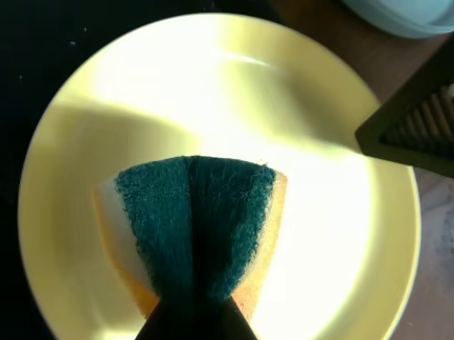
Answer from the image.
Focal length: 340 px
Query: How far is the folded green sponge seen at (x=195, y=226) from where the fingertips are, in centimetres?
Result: The distance from the fingertips to the folded green sponge seen at (x=195, y=226) is 2.6 centimetres.
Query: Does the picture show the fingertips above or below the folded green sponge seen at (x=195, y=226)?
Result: In the picture, the fingertips are below the folded green sponge seen at (x=195, y=226).
